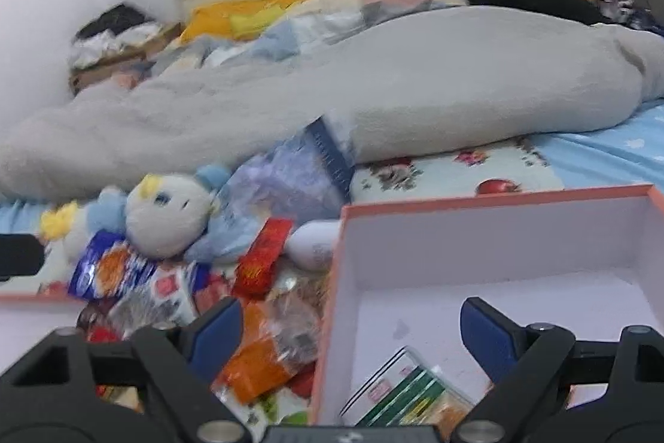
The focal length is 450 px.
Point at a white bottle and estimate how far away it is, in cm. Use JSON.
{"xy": [310, 245], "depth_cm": 51.2}
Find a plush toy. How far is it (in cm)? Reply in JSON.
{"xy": [170, 208], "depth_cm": 54.6}
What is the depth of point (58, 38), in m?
1.584
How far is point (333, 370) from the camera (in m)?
0.321
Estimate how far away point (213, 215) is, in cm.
57.0
